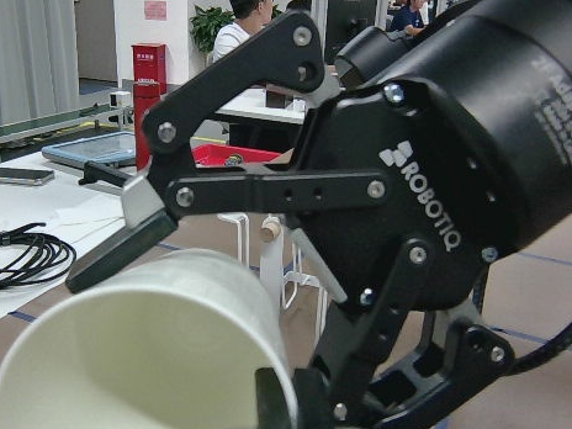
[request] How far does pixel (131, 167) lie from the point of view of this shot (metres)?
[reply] ~1.385 m
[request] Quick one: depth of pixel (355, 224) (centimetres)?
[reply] ~18.0 cm
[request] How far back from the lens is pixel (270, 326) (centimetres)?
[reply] ~17.4 cm
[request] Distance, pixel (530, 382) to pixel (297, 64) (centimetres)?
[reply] ~53.3 cm
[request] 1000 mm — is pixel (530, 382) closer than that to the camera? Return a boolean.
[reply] true
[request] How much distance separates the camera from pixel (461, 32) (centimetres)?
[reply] ~17.7 cm
